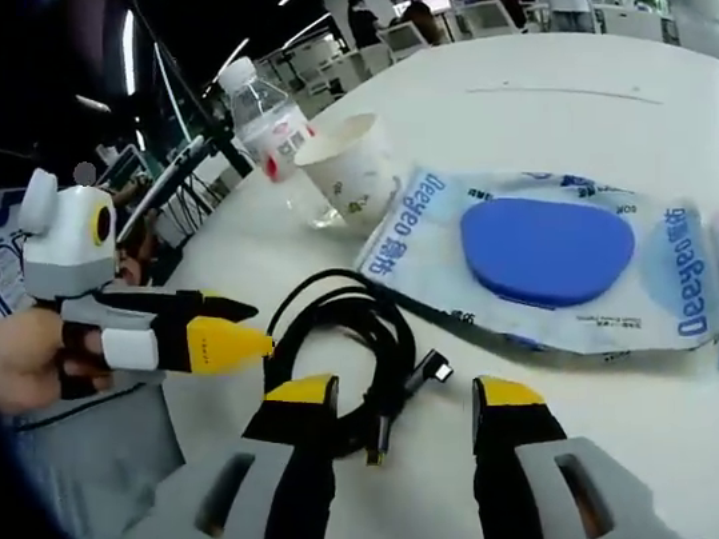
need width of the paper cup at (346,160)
58 millimeters.
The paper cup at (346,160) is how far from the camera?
167 millimeters.
